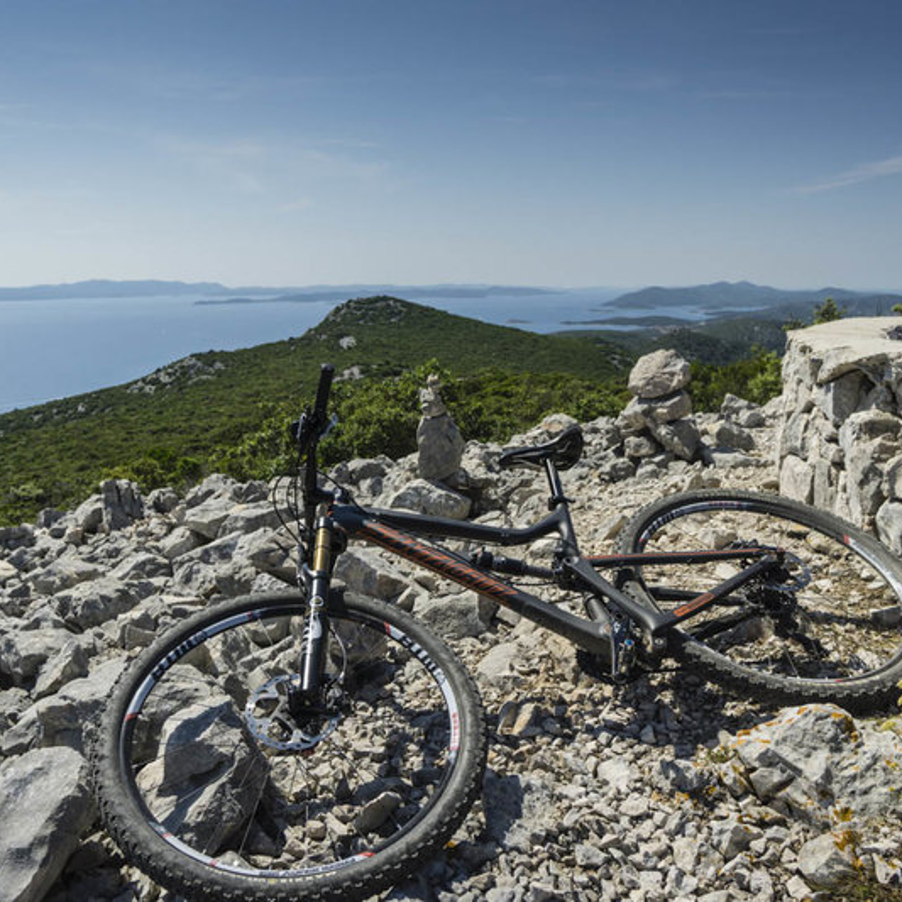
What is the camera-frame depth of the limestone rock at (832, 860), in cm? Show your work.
Edges: (797, 860), (860, 861)
Physical span across the view ~ 25.1 cm
Apparent span = sqrt((860 - 797)**2 + (861 - 860)**2) = 63 px
Focal length ~ 650 px
Distance = focal length * physical span / apparent span = 650 * 25.1 / 63 = 259.0 cm
